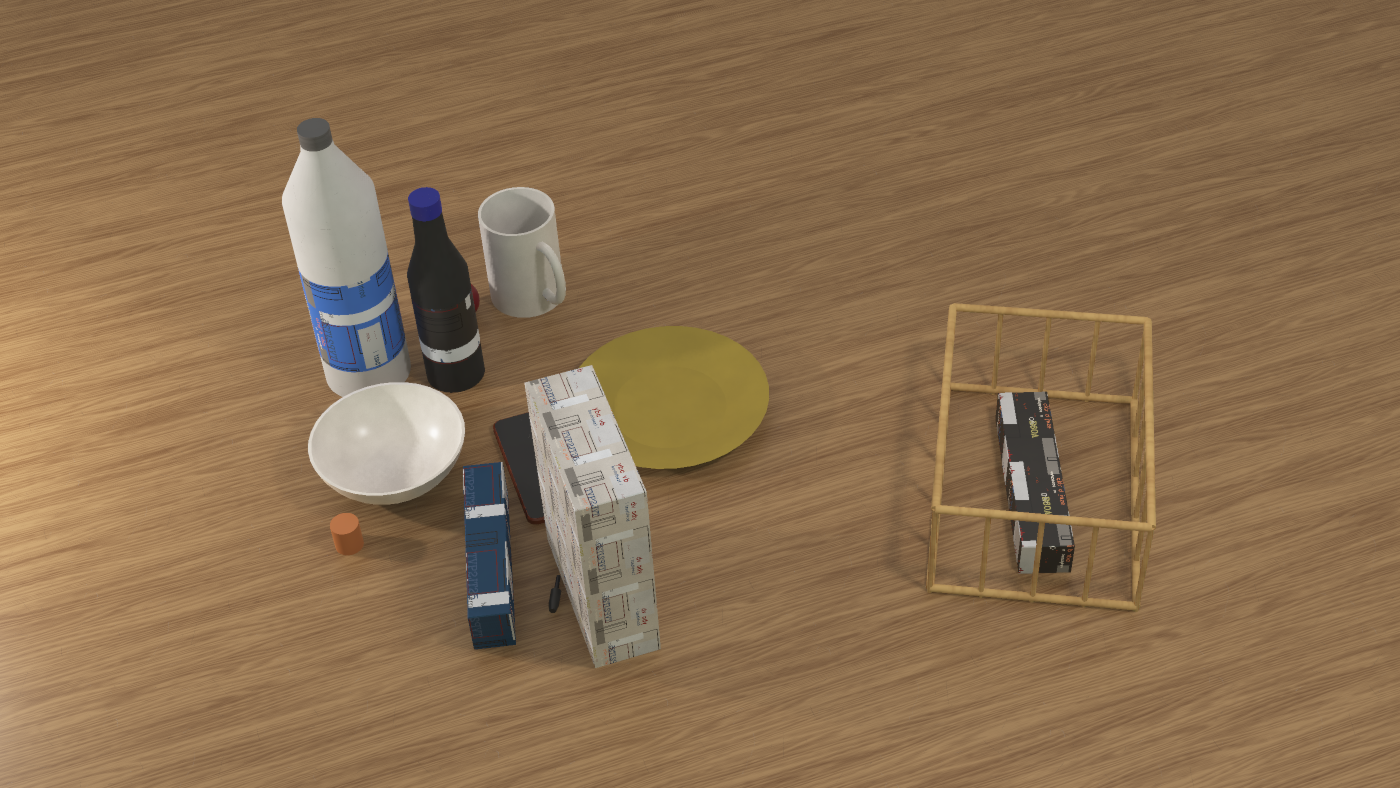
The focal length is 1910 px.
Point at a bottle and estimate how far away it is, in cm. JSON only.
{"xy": [344, 265], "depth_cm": 181.5}
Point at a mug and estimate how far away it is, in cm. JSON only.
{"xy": [522, 252], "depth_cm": 195.6}
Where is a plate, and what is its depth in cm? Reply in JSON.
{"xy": [681, 394], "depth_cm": 192.2}
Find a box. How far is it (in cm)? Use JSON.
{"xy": [488, 556], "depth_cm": 172.6}
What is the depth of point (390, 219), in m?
2.144
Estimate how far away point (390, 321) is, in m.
1.895
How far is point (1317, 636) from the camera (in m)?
1.682
